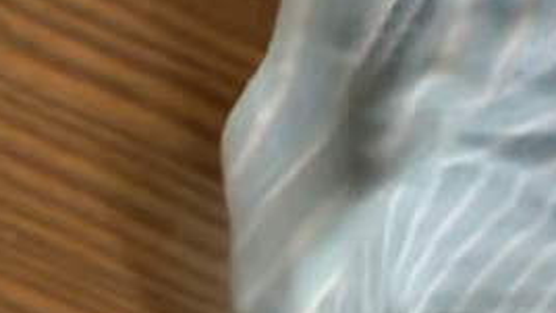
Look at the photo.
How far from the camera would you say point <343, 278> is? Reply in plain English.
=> The camera is separated from point <343, 278> by 0.124 m.
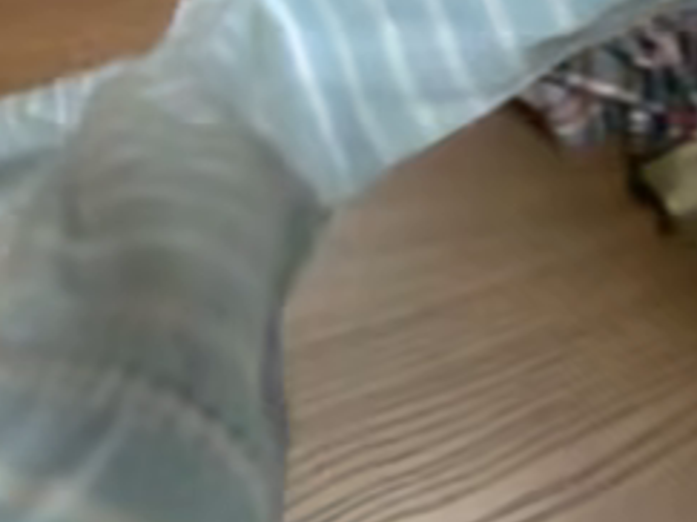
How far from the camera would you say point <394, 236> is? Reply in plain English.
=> The camera is separated from point <394, 236> by 0.477 m.
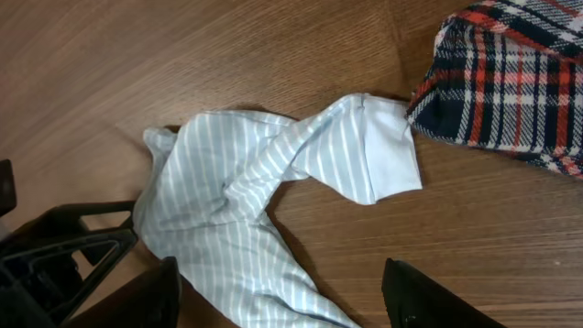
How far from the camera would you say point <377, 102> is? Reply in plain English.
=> The camera is separated from point <377, 102> by 0.201 m.
